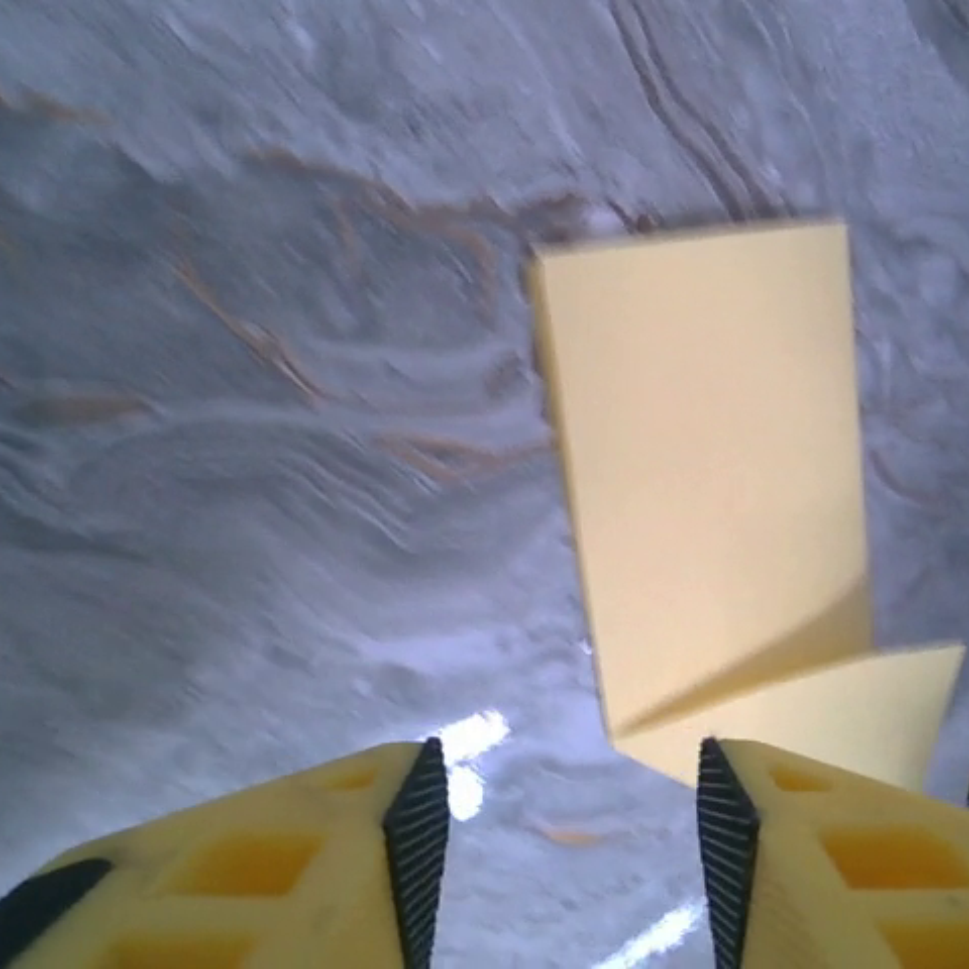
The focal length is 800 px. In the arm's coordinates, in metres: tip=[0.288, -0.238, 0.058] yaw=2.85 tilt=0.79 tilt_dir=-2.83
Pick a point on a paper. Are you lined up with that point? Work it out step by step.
Paper: pixel (697, 354)
Going straight down, the gripper lands at: (389, 692)
Offset right in the picture ≈ 0.072 m
Offset up in the picture ≈ 0.060 m
Picture right, in the arm's axes = (cos(yaw), sin(yaw)) = (cos(2.85), sin(2.85)) = (-0.958, 0.287)
Picture up, in the arm's axes = (-sin(yaw), cos(yaw)) = (-0.287, -0.958)
Move = offset right × picture right + offset up × picture up = 0.072 × (-0.958, 0.287) + 0.060 × (-0.287, -0.958) = (-0.086, -0.037) m
Goal = tip + move = (0.288, -0.238) + (-0.086, -0.037) = (0.202, -0.275) m
Length of the move = √((-0.086)² + (-0.037)²) = 0.094 m
Lined up (within 0.02 m)? 0.094 ≥ 0.02, so no
